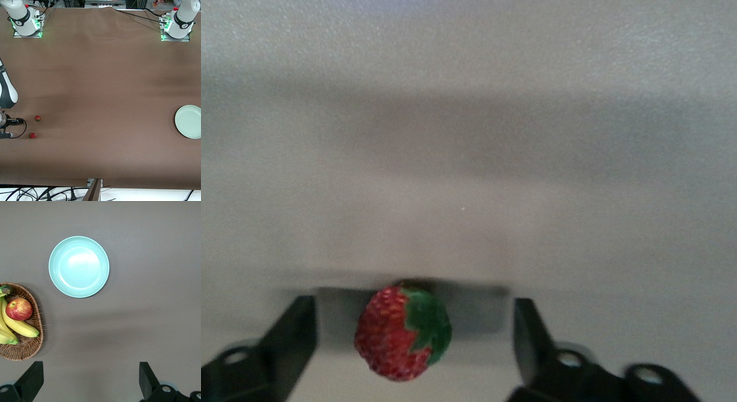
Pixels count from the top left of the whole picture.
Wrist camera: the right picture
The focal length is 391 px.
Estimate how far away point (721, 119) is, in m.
0.14
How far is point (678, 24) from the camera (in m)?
0.13
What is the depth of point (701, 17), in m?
0.13
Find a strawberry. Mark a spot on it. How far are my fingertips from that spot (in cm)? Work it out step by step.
Where the fingertips would meet: pixel (418, 310), depth ≈ 16.4 cm
Strawberry: pixel (401, 333), depth ≈ 13.4 cm
Ahead = object depth - fingertip depth = 13.4 - 16.4 = -3.0 cm
Right of the fingertips ≈ -0.4 cm
Down from the fingertips ≈ -0.3 cm
Straight-line distance = √(ahead² + right² + down²) = √((-3.0)² + (-0.4)² + (-0.3)²) = 3.0 cm
